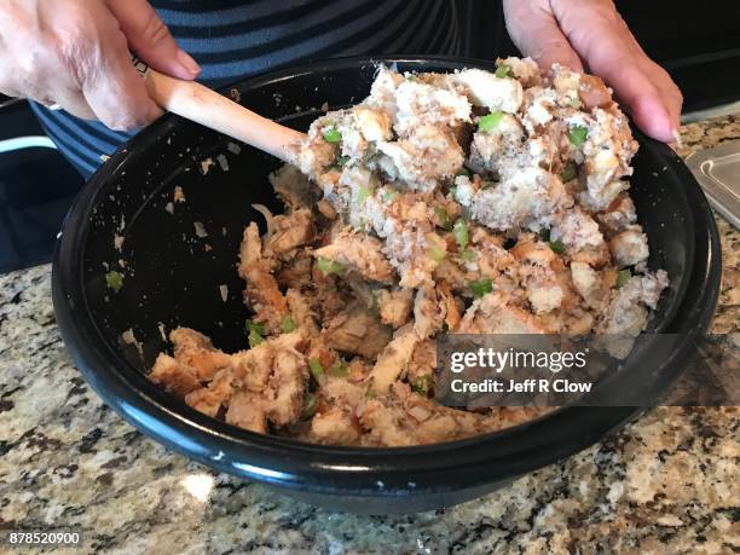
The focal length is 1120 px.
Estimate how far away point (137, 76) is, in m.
0.643
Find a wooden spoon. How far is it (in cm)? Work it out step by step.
Location: (220, 114)
Edge pixels: (134, 64), (298, 150)
Size in the image = √((298 − 134)² + (150 − 64)²) = 185 px
True size ≈ 10.9 cm
Depth = focal length × true size / size in the image = 1120 × 10.9 / 185 = 66.0 cm
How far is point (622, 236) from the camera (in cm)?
64.8
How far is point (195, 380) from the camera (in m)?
0.612
